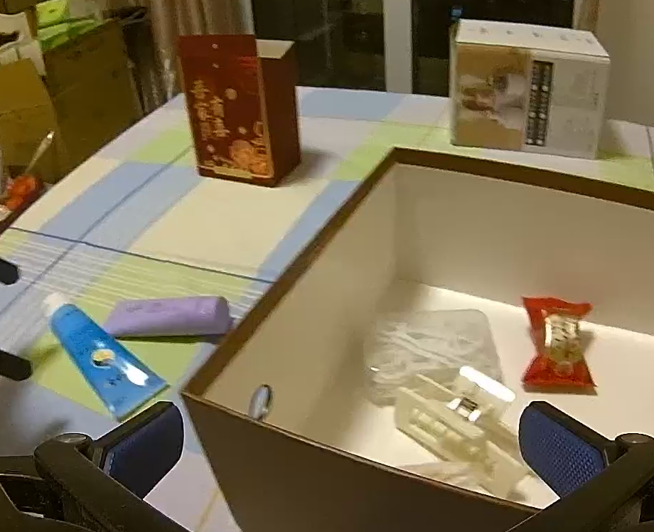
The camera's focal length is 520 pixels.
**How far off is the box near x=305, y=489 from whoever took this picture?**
19.1 cm

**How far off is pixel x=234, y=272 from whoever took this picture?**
45.7 cm

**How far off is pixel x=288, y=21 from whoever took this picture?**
186.7 cm

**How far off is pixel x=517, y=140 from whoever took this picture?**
59.3 cm

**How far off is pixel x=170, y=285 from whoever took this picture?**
44.9 cm

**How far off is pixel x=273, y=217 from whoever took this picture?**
52.1 cm

